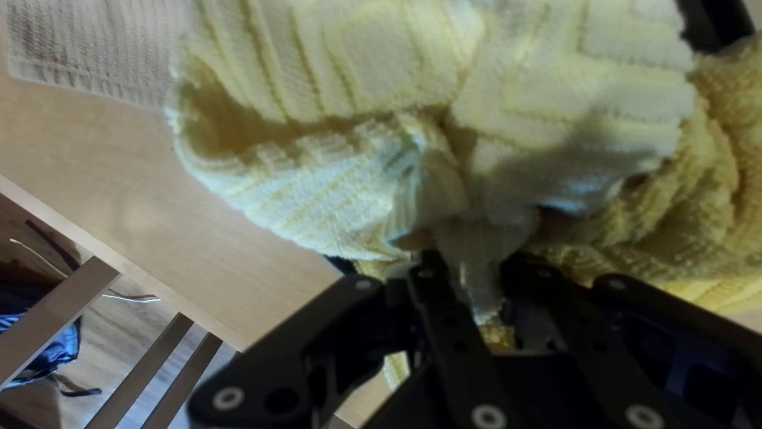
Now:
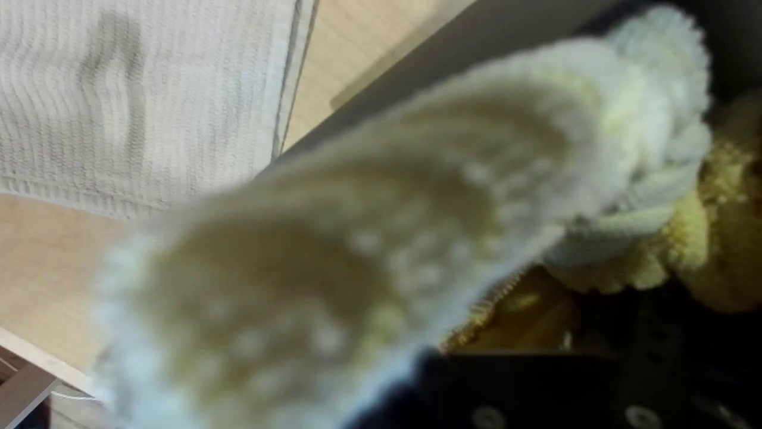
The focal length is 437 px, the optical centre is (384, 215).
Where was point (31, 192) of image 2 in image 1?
[121, 98]
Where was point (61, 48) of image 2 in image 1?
out of view
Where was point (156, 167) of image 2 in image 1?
hidden
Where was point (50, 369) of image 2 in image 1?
[125, 272]
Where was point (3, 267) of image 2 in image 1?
[87, 170]
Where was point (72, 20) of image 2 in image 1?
out of view
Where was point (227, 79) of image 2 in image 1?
out of view
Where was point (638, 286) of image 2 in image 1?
moved
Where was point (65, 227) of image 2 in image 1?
[150, 137]
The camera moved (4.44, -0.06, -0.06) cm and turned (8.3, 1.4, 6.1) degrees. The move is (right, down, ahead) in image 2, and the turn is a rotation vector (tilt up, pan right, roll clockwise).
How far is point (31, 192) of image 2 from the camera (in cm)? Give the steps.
Match in image 1: (121, 98)
Lens distortion: small
Without the rotation = (121, 98) rotated by (-8.3, -1.4, -6.1) degrees = (105, 191)
Disparity in x = 105 - 31 = 74 px
Pixels from centre = 105 - 384 = -279 px
Depth = (focal length * move right - pixels from centre * move ahead) / disparity = (437 * 4.44 - (-279) * (-0.06)) / 74 = (1940.28 - 16.74) / 74 = 1923.54 / 74 = 26.0 cm
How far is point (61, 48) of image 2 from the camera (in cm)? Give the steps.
Match in image 1: out of view, so can't triangulate
Estimated depth ~ 23.4 cm
